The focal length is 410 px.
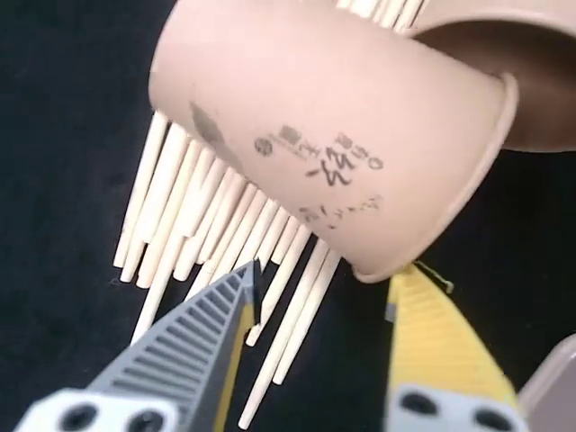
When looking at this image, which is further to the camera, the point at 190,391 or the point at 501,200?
the point at 501,200

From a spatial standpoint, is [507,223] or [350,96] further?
[507,223]

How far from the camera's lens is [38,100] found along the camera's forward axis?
170 mm

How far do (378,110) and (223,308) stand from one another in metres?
0.06

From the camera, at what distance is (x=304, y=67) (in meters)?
0.10

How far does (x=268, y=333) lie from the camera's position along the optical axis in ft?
0.57

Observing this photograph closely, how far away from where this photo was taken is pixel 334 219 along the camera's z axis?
0.11 meters

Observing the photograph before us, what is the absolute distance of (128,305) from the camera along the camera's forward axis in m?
0.17

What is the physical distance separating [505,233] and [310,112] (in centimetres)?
11.9

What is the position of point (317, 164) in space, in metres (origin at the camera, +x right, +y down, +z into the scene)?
(0.010, -0.012, 0.106)

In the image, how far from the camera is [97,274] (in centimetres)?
17.2

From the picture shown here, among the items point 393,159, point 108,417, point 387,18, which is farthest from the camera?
point 387,18

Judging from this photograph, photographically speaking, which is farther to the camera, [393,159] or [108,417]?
[393,159]

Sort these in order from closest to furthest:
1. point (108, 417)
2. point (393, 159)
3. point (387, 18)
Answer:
1. point (108, 417)
2. point (393, 159)
3. point (387, 18)

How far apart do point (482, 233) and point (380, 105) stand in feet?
0.34

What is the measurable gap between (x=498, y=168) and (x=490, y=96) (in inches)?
3.26

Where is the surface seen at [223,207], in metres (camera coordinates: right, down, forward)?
(-0.023, -0.001, 0.170)

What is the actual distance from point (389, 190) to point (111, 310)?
129 millimetres

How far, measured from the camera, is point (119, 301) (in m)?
0.17

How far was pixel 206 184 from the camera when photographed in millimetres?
170

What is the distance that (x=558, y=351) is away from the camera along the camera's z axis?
0.17 m

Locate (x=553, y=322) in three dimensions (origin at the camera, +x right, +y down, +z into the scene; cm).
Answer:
(11.9, 4.8, 17.6)
